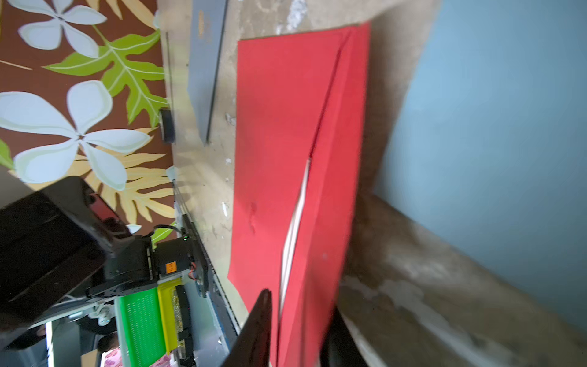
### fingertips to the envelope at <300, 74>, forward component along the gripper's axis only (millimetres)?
47 millimetres

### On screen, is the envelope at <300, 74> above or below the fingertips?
above

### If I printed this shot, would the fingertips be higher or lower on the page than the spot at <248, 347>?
higher

